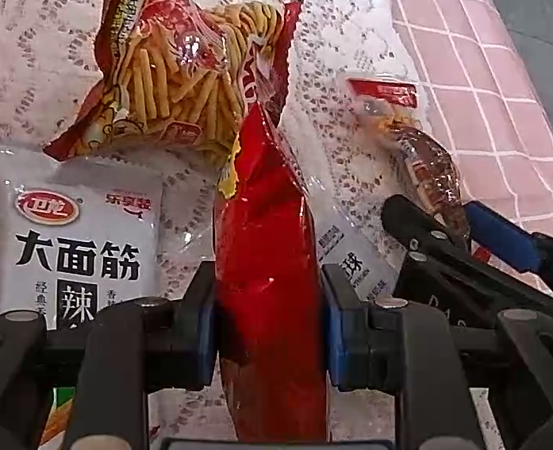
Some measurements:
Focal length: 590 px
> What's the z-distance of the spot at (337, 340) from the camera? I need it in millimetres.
108 millimetres.
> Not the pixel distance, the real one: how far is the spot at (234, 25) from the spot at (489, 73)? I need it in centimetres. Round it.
26 centimetres.
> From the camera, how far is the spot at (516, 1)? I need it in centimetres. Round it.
145 centimetres.
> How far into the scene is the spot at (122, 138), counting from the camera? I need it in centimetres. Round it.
21 centimetres.
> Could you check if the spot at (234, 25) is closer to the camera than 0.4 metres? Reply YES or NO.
YES.
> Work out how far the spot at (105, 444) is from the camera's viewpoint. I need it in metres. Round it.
0.07 metres.
